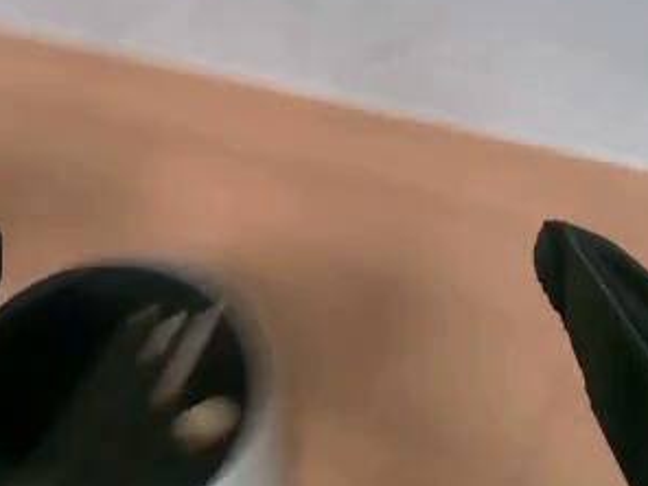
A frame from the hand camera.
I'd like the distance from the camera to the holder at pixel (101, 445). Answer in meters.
0.283 m
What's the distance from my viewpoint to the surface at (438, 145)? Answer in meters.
0.729 m
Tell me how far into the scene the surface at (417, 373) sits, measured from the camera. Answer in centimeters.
55.9 cm
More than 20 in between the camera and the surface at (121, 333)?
No
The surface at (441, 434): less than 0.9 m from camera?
Yes
